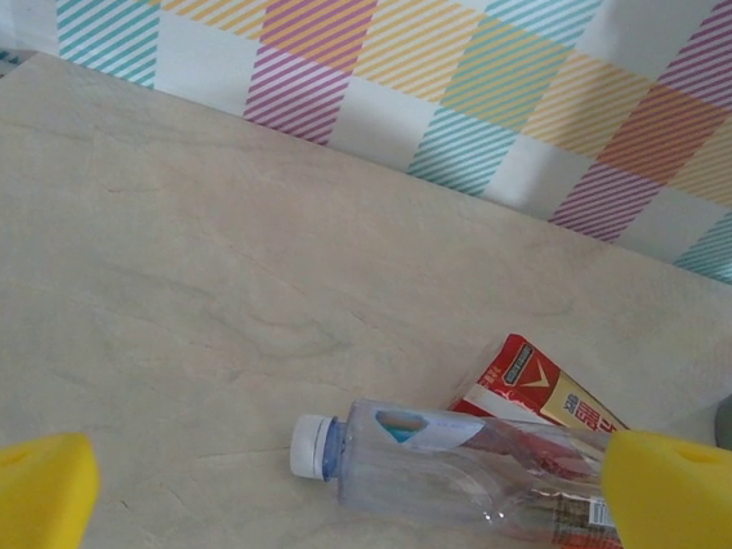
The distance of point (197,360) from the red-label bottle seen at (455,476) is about 0.161 meters.
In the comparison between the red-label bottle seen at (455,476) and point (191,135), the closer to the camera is the red-label bottle seen at (455,476).
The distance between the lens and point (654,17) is 0.427 meters.
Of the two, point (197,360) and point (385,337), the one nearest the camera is point (197,360).
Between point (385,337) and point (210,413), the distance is 0.136 meters.
